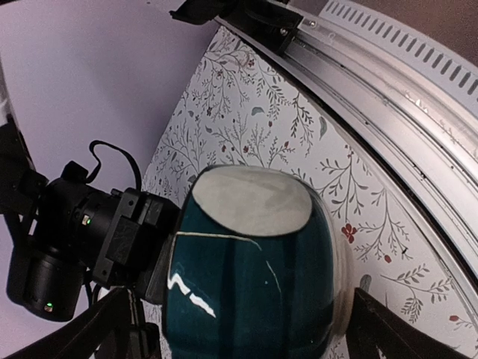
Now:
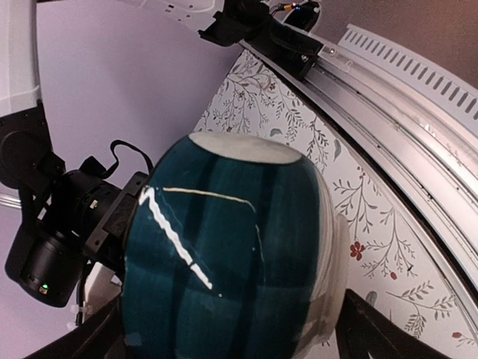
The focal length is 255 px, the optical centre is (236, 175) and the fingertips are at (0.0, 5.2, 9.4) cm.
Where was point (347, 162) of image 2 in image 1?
[334, 140]
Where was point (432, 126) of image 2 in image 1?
[424, 101]
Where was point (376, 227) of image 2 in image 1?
[367, 209]
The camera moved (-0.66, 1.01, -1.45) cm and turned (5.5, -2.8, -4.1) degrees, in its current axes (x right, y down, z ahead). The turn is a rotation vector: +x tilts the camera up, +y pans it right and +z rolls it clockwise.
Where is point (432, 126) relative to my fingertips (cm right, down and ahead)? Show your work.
Same point in image 1: (424, 101)
Lens distortion: too large to triangulate
Depth by eye ~ 19.3 cm
Right of the camera ~ 19.0 cm
Down from the camera ~ -4.8 cm
Offset = (right, down, depth) - fingertips = (19.0, -4.8, 19.3) - (0.0, 5.2, 9.4) = (19.0, -10.0, 9.9) cm
Between the fingers? no
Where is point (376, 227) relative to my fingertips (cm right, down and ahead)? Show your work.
Same point in image 1: (367, 209)
Lens distortion: too large to triangulate
Depth by eye ~ 22.6 cm
Right of the camera ~ 14.0 cm
Down from the camera ~ 5.2 cm
Offset = (right, down, depth) - fingertips = (14.0, 5.2, 22.6) - (0.0, 5.2, 9.4) = (14.0, 0.0, 13.2) cm
Between the fingers? no
